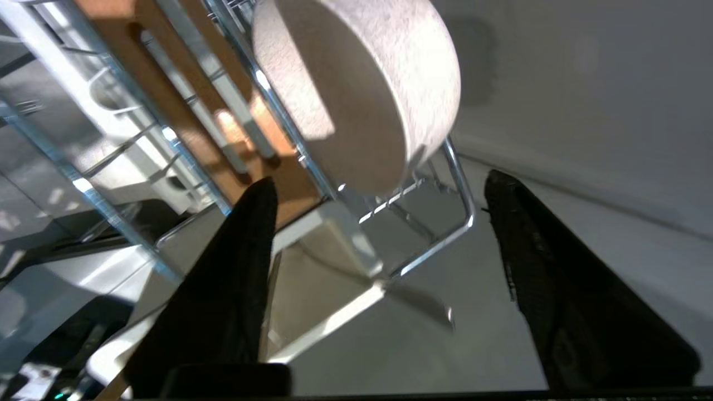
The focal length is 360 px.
closer one? the surface at (x=189, y=145) / the surface at (x=304, y=216)
Return JSON. -> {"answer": "surface at (x=189, y=145)"}
is the camera less than 10cm away from the surface at (x=229, y=189)
Return JSON. -> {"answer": false}
Could you estimate how far the surface at (x=317, y=189) is from the camera? I need it in cm. Return JSON. -> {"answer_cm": 20.4}
